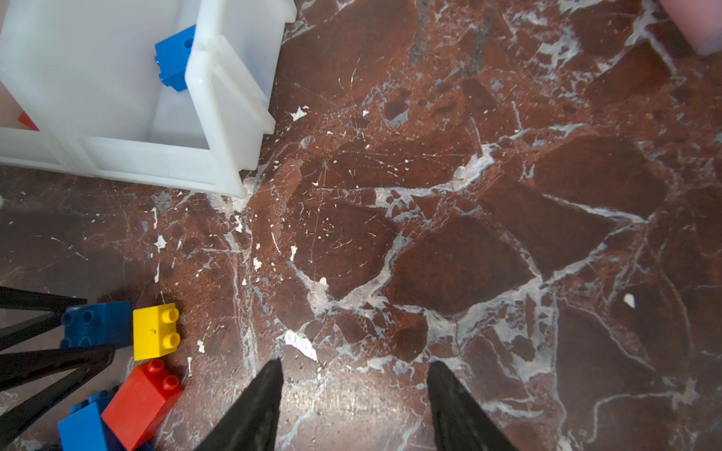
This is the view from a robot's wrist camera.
[request] Estimate the left/right move needed to align the gripper with the blue brick at (86, 434). [centimeters] No need to be exact. Tell me briefly.
[reply] 18 centimetres left, roughly.
[request] Estimate the left/right move needed to align the gripper with the blue lego at (174, 47). [centimeters] No need to be exact. Tell me briefly.
[reply] 14 centimetres left, roughly.
[request] Estimate the left/right move needed to align the gripper with the marble. [centimeters] No need to be exact. Tell me briefly.
[reply] 9 centimetres right, roughly.
[request] Estimate the left/right move needed to align the gripper with the yellow lego at (156, 339). [centimeters] No need to be exact. Tell me briefly.
[reply] 13 centimetres left, roughly.
